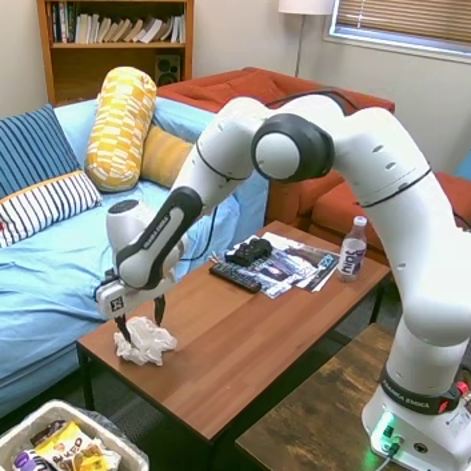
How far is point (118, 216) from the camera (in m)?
1.09
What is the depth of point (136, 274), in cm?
101.7
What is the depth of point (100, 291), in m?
1.17
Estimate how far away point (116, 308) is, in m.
1.20
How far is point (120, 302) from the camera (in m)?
1.20
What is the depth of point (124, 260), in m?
1.02
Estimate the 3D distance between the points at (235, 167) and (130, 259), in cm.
27.2
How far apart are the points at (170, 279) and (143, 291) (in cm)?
7.5
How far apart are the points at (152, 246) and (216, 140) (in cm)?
22.8
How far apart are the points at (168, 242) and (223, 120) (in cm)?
23.5
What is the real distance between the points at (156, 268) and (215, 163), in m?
0.23
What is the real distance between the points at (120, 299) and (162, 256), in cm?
24.3
